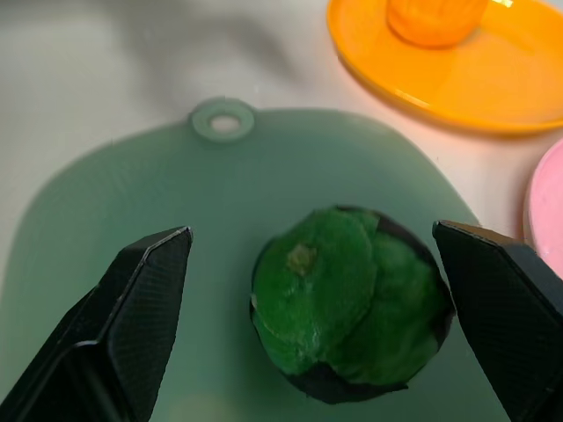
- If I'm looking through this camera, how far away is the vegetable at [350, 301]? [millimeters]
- ~85 millimeters
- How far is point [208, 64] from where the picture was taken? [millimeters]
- ~236 millimeters
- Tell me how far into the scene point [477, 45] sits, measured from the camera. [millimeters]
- ~276 millimeters
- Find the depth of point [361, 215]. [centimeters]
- ~9.6 centimeters
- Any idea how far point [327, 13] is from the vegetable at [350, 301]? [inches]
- ~10.2 inches
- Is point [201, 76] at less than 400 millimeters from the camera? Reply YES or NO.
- YES
